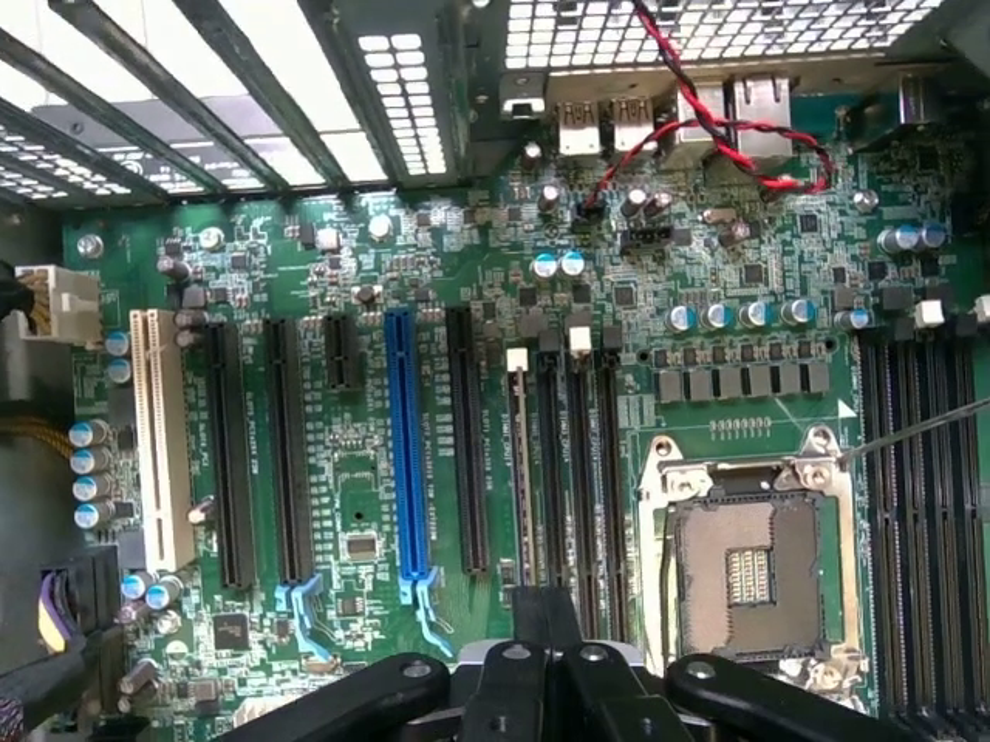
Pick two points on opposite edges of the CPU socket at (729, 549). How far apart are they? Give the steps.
Actual span ≈ 7.8 cm
Edges: (639, 555), (855, 542)
Span in the image = √((855 − 639)² + (555 − 542)²) = 216 px
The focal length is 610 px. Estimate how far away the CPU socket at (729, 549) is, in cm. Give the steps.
Depth = focal length × actual span ÷ span in the image = 610 × 7.8 ÷ 216 = 22.0 cm
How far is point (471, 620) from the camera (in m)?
0.21
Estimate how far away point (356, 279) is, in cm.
21.2
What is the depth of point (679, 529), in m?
0.21
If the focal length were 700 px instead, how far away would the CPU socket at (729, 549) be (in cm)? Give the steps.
Depth = focal length × actual span ÷ span in the image = 700 × 7.8 ÷ 216 = 25.3 cm
